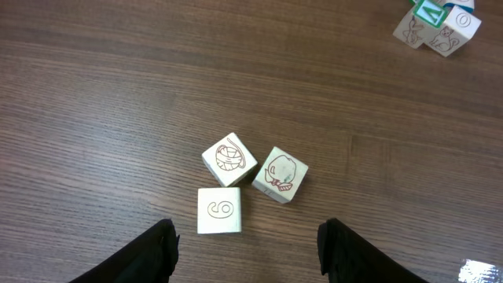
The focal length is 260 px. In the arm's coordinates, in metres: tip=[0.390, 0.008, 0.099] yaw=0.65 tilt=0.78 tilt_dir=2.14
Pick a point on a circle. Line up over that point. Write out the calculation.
Circle: pixel (464, 20)
Going straight down, the gripper lands at: (240, 229)
Error right in the picture ~ 0.209 m
Error up in the picture ~ 0.190 m
Picture right, in the arm's axes = (cos(yaw), sin(yaw)) = (cos(0.65), sin(0.65)) = (0.796, 0.605)
Picture up, in the arm's axes = (-sin(yaw), cos(yaw)) = (-0.605, 0.796)
Move = error right * picture right + error up * picture up = 0.209 * (0.796, 0.605) + 0.190 * (-0.605, 0.796) = (0.051, 0.278) m
Goal = tip + move = (0.390, 0.008) + (0.051, 0.278) = (0.441, 0.286) m
Length of the move = sqrt(0.051**2 + 0.278**2) = 0.283 m
Lined up before the move (within 0.02 m)? 0.283 >= 0.02, so no
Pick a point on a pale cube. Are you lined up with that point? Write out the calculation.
Pale cube: pixel (218, 200)
Going straight down, the gripper lands at: (240, 229)
Error right in the picture ~ -0.015 m
Error up in the picture ~ 0.019 m
Picture right, in the arm's axes = (cos(yaw), sin(yaw)) = (cos(0.65), sin(0.65)) = (0.796, 0.605)
Picture up, in the arm's axes = (-sin(yaw), cos(yaw)) = (-0.605, 0.796)
Move = error right * picture right + error up * picture up = -0.015 * (0.796, 0.605) + 0.019 * (-0.605, 0.796) = (-0.023, 0.006) m
Goal = tip + move = (0.390, 0.008) + (-0.023, 0.006) = (0.367, 0.014) m
Length of the move = sqrt((-0.023)**2 + 0.006**2) = 0.024 m
Lined up (within 0.02 m)? 0.024 >= 0.02, so no
